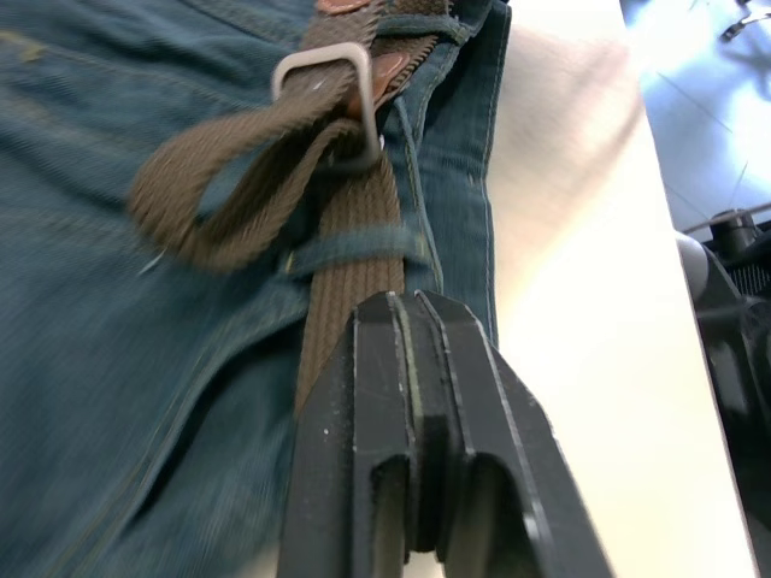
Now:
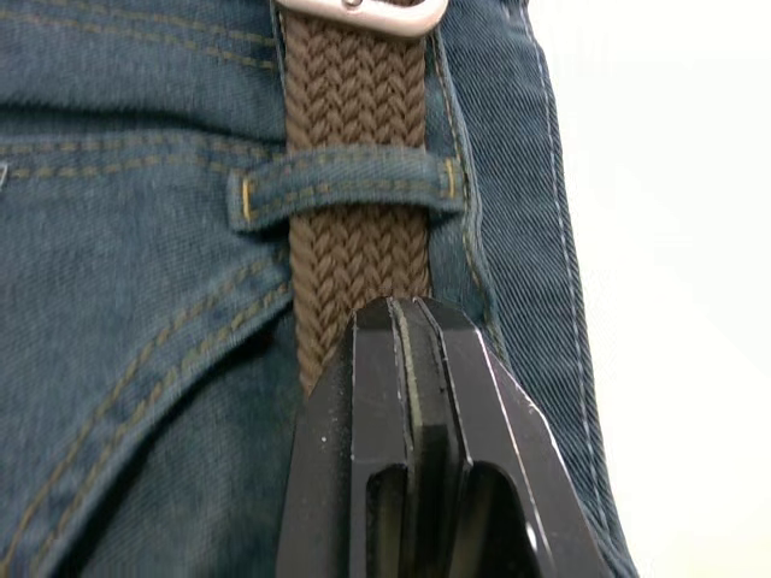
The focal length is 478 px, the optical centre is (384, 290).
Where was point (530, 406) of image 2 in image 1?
on the gripper
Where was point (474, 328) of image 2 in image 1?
on the gripper
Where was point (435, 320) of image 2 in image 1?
on the gripper
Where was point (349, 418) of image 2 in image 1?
on the gripper
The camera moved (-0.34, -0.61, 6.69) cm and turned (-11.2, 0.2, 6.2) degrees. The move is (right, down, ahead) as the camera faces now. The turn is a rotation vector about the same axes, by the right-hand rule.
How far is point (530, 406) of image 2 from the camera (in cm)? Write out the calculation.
In image 1: it moves with the camera, so can't triangulate
Estimated depth ≈ 6.3 cm
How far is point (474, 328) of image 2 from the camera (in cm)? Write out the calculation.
In image 1: it moves with the camera, so can't triangulate
Estimated depth ≈ 7.2 cm
